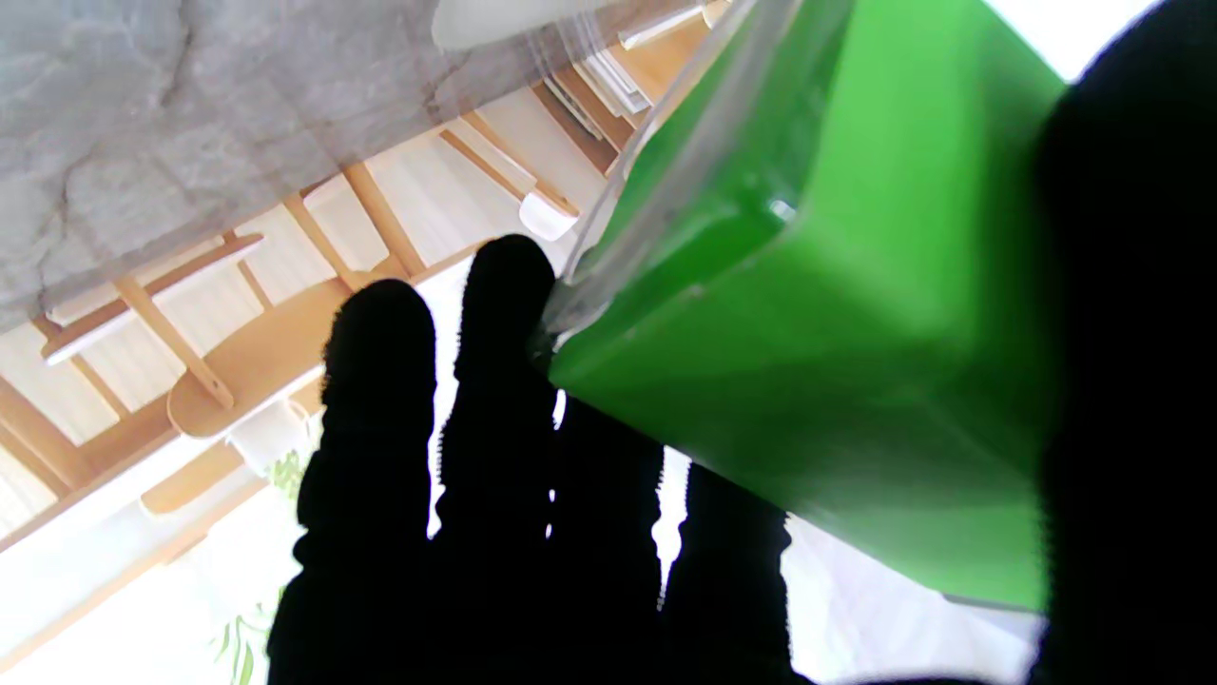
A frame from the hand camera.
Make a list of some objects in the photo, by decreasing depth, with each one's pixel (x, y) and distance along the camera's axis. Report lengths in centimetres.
- wooden shelf: [655, 66]; 56.9 cm
- white plastic object: [643, 35]; 56.8 cm
- wooden shelf: [617, 130]; 52.5 cm
- wooden shelf: [600, 153]; 51.2 cm
- white plastic object: [537, 215]; 47.2 cm
- wooden shelf: [380, 213]; 42.6 cm
- wooden shelf: [285, 342]; 38.1 cm
- white plastic object: [281, 428]; 36.6 cm
- wooden shelf: [205, 471]; 34.8 cm
- wooden shelf: [73, 338]; 34.3 cm
- green plant: [244, 637]; 33.3 cm
- wooden shelf: [43, 448]; 32.5 cm

